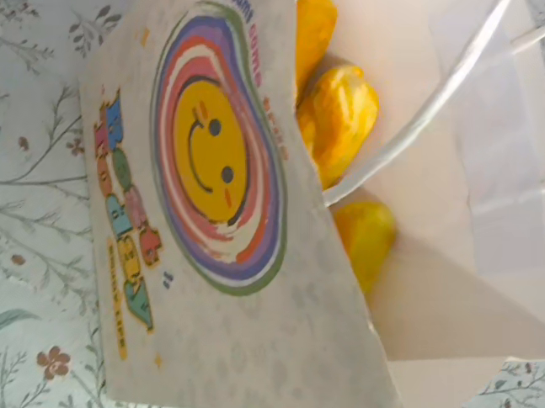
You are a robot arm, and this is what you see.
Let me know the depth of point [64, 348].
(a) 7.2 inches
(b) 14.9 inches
b
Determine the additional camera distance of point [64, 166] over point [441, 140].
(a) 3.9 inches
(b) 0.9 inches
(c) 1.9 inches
a
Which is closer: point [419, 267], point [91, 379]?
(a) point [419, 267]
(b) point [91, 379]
a
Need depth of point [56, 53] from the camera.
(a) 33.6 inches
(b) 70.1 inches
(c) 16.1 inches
c
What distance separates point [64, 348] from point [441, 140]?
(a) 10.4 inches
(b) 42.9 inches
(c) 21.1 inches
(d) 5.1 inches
a
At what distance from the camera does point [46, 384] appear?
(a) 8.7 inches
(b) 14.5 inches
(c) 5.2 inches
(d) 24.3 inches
b
